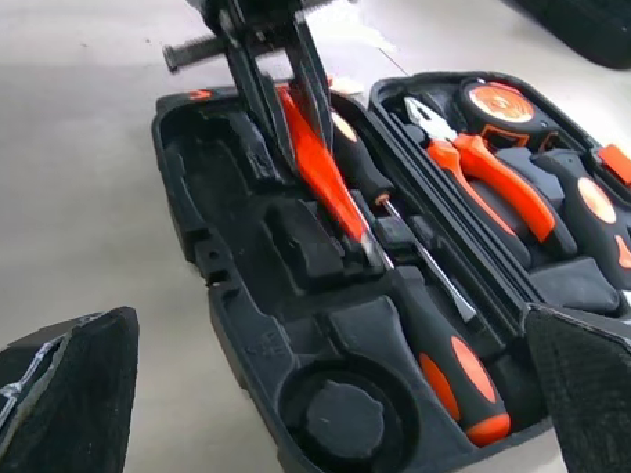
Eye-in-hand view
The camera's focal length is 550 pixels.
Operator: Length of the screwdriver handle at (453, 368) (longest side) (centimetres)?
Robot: 8.9 centimeters.
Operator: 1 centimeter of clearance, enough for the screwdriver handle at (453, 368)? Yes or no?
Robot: No.
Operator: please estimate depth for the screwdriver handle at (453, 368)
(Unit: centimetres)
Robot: 24.0 centimeters.
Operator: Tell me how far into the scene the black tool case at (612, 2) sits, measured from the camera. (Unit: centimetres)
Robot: 46.2 centimeters.
